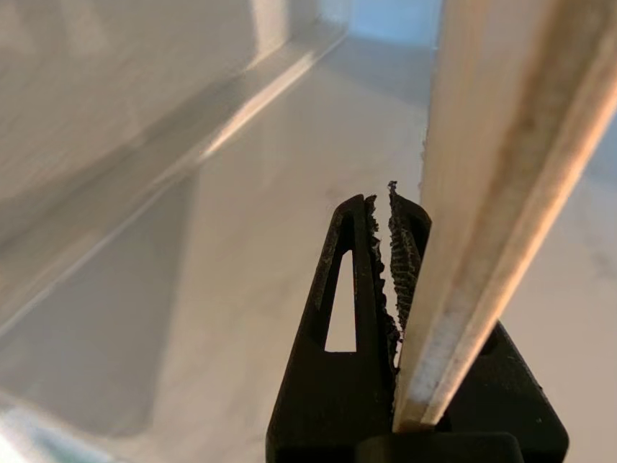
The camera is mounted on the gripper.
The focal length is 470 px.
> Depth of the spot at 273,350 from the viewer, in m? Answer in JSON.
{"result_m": 0.295}
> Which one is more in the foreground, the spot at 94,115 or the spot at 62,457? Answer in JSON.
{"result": "spot at 62,457"}
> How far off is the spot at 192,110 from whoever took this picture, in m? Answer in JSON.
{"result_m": 0.473}
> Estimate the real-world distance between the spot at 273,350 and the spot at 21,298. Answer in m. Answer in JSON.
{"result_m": 0.164}
